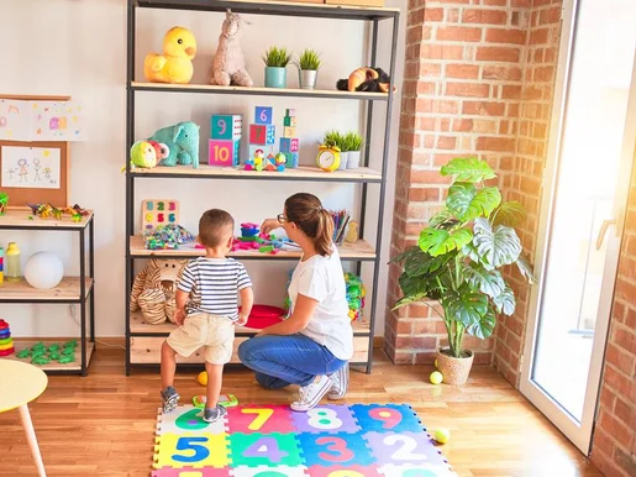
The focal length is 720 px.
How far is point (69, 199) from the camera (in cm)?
355

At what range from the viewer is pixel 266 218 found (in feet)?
12.3

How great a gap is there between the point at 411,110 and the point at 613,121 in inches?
39.0

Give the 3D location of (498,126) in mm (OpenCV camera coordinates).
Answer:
(898, -557, 3591)

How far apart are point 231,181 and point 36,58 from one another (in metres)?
1.08

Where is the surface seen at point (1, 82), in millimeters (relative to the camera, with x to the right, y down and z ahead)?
(-1494, -738, 3391)

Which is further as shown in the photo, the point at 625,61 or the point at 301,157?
the point at 301,157

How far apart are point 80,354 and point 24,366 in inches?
44.0

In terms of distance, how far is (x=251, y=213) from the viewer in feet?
12.2

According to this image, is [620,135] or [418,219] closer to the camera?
[620,135]

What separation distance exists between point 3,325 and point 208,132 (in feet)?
4.46

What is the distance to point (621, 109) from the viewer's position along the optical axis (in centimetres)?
287

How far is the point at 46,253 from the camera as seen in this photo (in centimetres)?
341

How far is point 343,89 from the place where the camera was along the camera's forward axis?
11.2 ft

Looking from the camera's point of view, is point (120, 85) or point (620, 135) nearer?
point (620, 135)

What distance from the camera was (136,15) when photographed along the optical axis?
3419 millimetres

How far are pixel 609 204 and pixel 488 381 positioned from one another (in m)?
1.08

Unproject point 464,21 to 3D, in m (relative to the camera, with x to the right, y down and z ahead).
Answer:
(0.70, -1.04, 3.45)

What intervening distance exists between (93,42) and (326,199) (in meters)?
1.38

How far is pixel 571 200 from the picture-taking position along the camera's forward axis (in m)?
3.23

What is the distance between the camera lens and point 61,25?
11.1ft
